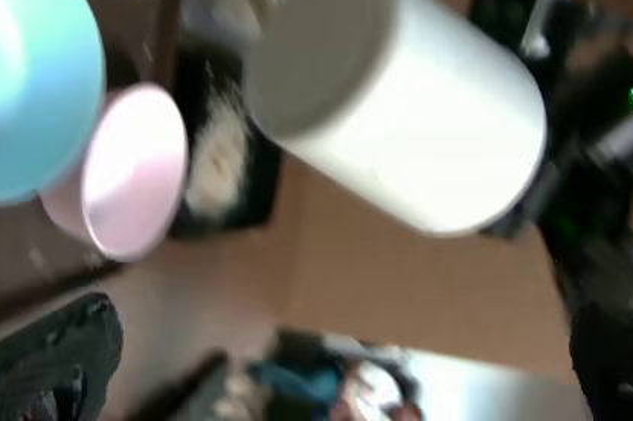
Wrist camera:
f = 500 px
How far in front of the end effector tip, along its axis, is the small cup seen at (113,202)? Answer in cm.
25.6 cm

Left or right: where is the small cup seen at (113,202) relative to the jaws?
left

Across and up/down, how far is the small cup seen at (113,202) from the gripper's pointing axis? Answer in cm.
left by 17.6 cm, down by 13.5 cm

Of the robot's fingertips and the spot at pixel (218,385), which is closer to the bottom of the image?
the spot at pixel (218,385)

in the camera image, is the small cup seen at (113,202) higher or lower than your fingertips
higher

